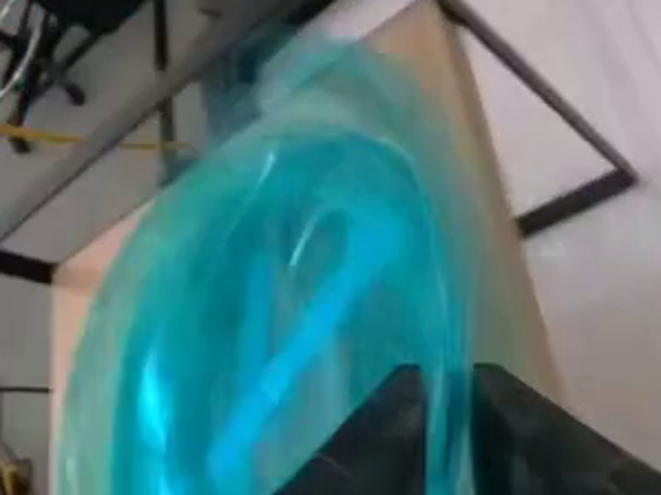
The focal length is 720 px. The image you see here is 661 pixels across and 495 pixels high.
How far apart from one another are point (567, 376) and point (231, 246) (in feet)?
0.577

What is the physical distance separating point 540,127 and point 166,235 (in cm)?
20.3

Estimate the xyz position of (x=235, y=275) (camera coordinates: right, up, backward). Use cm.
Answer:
(-2.0, -0.6, -15.7)

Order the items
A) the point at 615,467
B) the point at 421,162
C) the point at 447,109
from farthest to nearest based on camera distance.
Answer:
1. the point at 447,109
2. the point at 421,162
3. the point at 615,467

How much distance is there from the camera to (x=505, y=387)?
0.302ft

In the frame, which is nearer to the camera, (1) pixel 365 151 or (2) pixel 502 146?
(1) pixel 365 151

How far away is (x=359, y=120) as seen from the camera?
151 millimetres

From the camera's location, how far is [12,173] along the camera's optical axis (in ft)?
9.042

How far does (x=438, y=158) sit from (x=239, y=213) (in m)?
0.045

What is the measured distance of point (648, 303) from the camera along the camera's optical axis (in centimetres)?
26.4

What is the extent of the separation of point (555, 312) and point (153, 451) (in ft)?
0.620

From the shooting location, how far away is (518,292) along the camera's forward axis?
141 mm

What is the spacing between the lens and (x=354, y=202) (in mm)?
143

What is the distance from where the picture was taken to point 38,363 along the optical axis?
2.293 m

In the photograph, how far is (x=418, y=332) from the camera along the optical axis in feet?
0.419

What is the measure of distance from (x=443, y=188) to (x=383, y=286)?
24 millimetres

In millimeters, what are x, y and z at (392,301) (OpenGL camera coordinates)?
(12, -10, -133)

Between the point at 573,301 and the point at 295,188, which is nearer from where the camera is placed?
the point at 295,188

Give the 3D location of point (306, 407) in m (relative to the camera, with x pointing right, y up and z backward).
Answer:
(-0.005, -0.032, -0.142)

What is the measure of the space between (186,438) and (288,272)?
0.041 meters

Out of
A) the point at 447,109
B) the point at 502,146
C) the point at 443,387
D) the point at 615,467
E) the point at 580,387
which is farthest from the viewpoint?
the point at 502,146

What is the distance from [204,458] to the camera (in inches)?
5.88

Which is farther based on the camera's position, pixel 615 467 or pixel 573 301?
pixel 573 301
